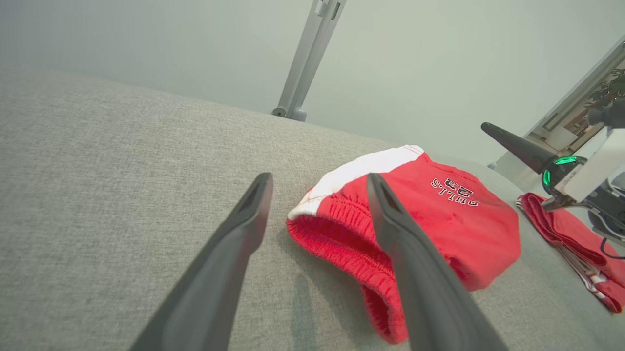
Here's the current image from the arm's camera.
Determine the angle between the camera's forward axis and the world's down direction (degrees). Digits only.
53
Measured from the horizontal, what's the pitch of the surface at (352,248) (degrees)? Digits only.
30
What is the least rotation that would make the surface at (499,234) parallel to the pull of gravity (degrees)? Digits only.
83
